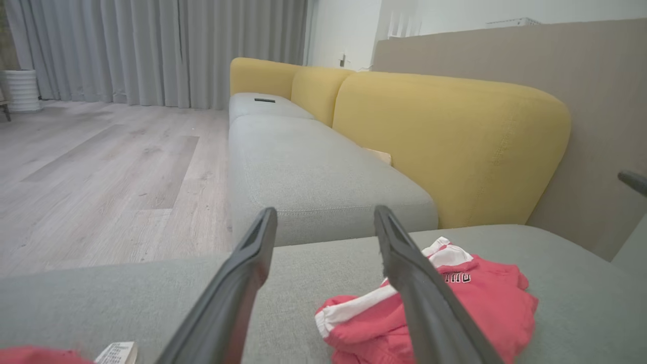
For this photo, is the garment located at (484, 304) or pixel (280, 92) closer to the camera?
garment located at (484, 304)
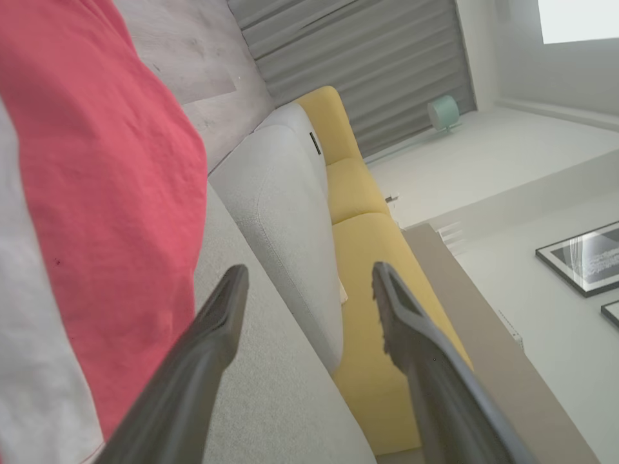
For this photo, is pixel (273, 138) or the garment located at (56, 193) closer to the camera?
garment located at (56, 193)
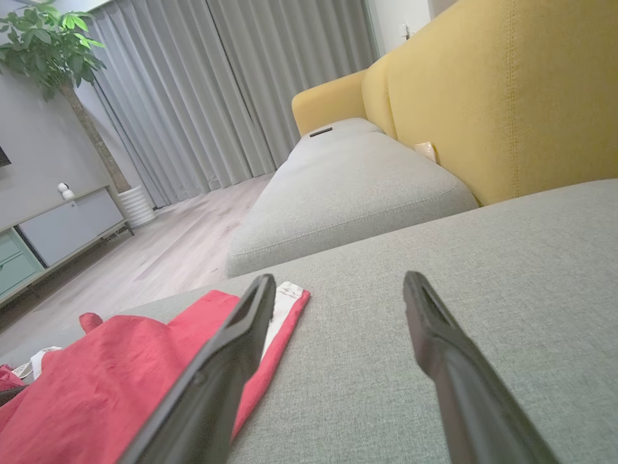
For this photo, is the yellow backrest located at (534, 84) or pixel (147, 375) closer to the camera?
pixel (147, 375)
